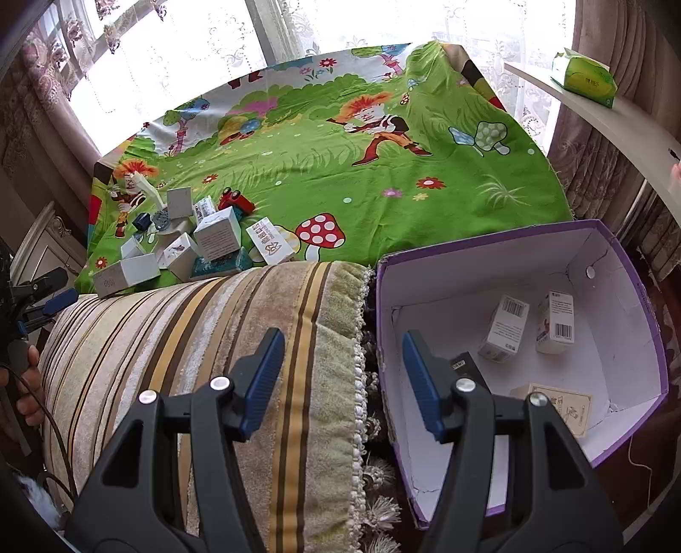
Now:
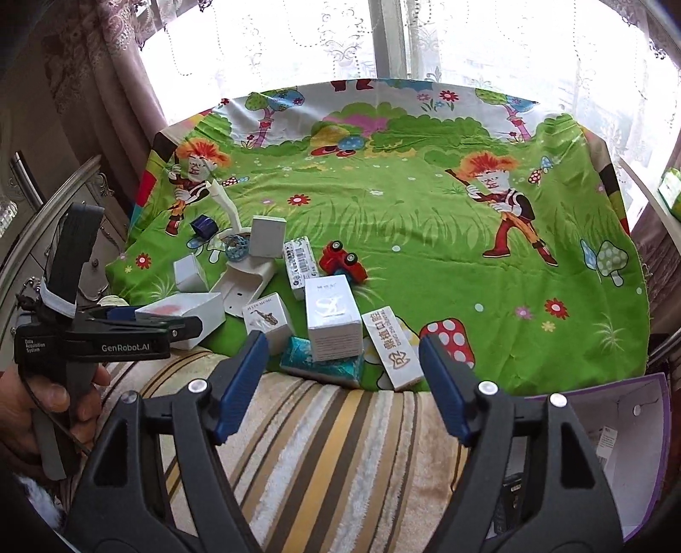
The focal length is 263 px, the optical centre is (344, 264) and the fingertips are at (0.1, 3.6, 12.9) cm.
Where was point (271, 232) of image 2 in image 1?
[181, 198]
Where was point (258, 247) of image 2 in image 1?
[174, 211]
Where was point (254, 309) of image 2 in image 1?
[170, 247]
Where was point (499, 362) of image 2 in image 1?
[370, 232]
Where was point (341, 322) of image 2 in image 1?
[214, 222]
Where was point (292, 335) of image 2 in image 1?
[198, 257]
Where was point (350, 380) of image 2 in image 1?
[233, 271]
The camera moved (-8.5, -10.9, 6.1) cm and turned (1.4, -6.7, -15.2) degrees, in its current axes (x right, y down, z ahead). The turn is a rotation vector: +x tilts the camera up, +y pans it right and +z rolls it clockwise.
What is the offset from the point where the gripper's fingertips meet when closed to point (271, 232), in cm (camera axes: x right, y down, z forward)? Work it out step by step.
Same point in image 1: (181, 198)
Lens distortion: too large to triangulate
Depth by eye ≈ 29.1 cm
Right of the camera ≈ -8.4 cm
Down from the camera ≈ -3.6 cm
Offset = (right, down, depth) - fingertips = (-8.4, -3.6, 29.1) - (0.1, 3.6, 12.9) = (-8.5, -7.2, 16.2) cm
If I closed now, would that point be between the fingertips? no
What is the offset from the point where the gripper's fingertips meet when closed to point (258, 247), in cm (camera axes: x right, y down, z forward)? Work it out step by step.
Same point in image 1: (174, 211)
Lens distortion: too large to triangulate
Depth by eye ≈ 29.0 cm
Right of the camera ≈ -9.8 cm
Down from the camera ≈ -1.9 cm
Offset = (right, down, depth) - fingertips = (-9.8, -1.9, 29.0) - (0.1, 3.6, 12.9) = (-9.9, -5.5, 16.1) cm
If I closed now, would that point be between the fingertips? no
